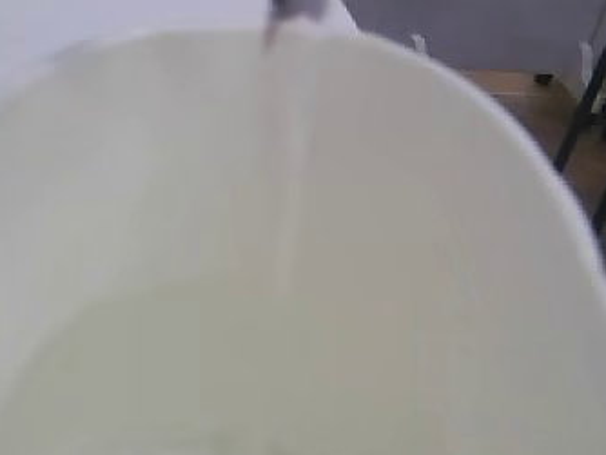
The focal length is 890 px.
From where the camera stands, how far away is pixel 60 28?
1.438ft

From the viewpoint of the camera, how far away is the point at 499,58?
79.33 inches

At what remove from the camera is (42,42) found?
0.42 metres

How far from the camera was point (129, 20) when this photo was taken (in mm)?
459

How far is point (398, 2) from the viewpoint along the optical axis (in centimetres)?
185.1

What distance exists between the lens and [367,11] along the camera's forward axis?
1840 millimetres
